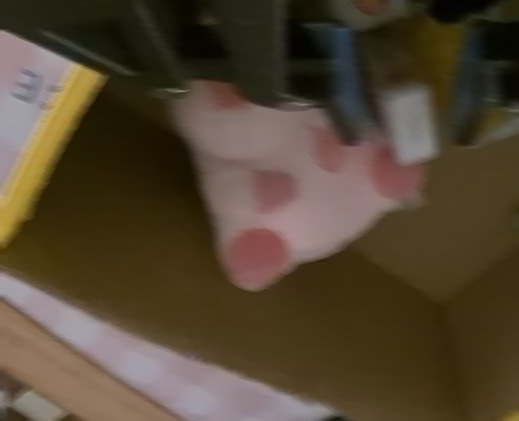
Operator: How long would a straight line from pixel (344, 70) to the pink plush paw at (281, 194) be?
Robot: 10.1 centimetres
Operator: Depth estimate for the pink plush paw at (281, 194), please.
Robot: 19.8 centimetres
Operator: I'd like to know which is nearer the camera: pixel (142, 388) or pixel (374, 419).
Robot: Pixel (374, 419)
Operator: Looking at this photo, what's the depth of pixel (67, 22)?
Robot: 7.2 centimetres
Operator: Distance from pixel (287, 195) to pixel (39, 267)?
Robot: 8.6 centimetres
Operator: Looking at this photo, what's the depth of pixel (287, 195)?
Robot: 19.9 centimetres
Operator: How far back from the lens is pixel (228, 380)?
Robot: 38.0 centimetres
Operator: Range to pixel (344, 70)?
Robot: 10.0 centimetres
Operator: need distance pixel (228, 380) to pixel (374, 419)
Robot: 17.7 centimetres
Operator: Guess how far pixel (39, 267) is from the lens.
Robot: 16.9 centimetres
